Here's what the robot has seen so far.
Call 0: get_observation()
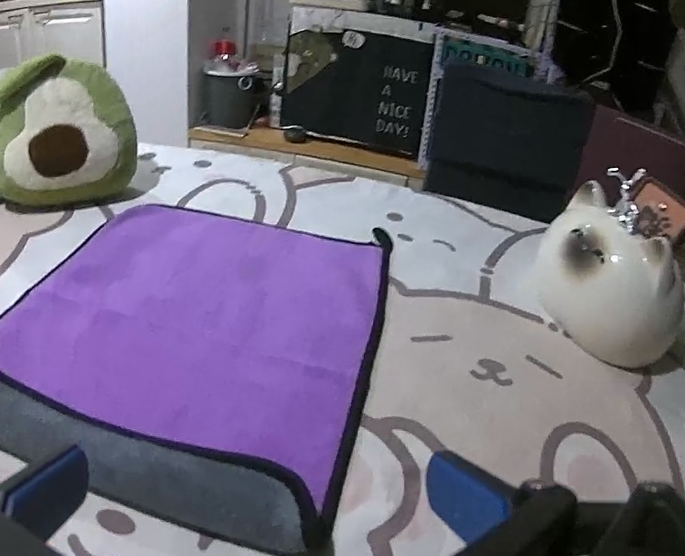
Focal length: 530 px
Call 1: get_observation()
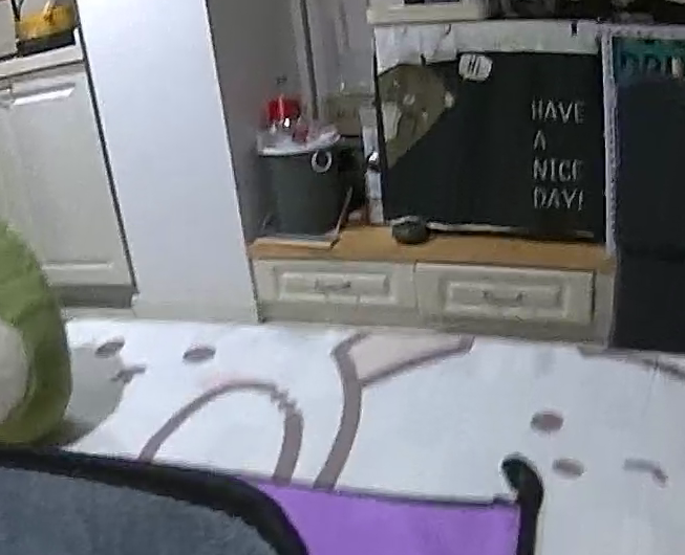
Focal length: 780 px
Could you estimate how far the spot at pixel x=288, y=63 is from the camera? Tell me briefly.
It's 244.7 cm away.

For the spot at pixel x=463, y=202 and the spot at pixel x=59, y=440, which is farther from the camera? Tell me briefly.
The spot at pixel x=463, y=202, I'd say.

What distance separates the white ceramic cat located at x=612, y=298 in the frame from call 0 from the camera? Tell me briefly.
41.1 cm or so.

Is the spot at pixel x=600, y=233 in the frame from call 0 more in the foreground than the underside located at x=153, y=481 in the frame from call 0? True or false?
False.

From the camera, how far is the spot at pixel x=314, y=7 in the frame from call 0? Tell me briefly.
Looks like 196.3 cm.

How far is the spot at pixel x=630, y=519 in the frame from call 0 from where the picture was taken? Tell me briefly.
About 7.3 cm from the camera.

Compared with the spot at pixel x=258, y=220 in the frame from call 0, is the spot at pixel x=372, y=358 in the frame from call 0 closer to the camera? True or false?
True.

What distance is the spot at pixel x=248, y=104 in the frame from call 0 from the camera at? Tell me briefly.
It's 224.9 cm away.

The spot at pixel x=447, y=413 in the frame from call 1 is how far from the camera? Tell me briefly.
Roughly 46.5 cm from the viewpoint.

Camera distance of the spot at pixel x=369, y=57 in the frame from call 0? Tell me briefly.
201.6 cm.

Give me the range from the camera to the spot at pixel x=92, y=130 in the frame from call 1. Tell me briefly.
It's 231.2 cm away.

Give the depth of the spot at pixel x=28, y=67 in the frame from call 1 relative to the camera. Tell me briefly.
230.1 cm from the camera.

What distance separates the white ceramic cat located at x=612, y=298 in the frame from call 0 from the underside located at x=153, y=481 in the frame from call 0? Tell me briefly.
About 38.1 cm.

